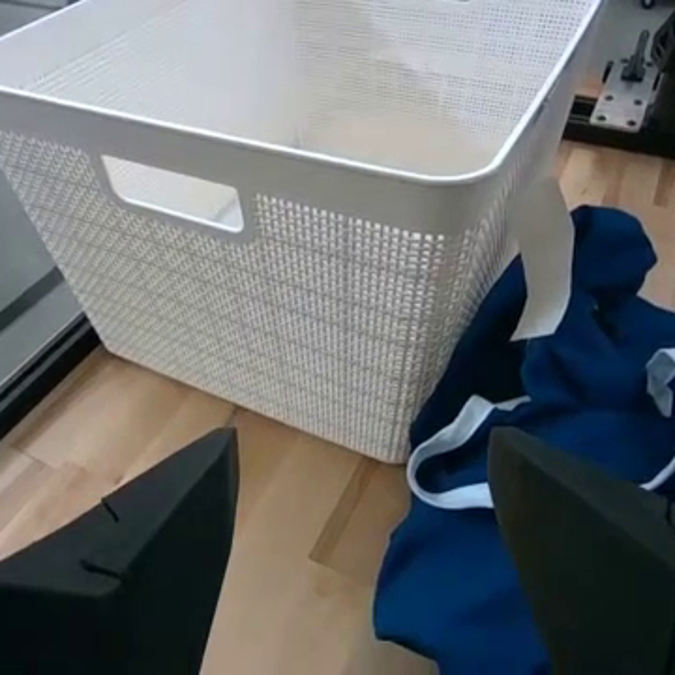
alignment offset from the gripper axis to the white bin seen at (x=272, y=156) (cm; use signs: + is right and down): (-2.7, -4.3)
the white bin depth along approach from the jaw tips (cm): 15.8
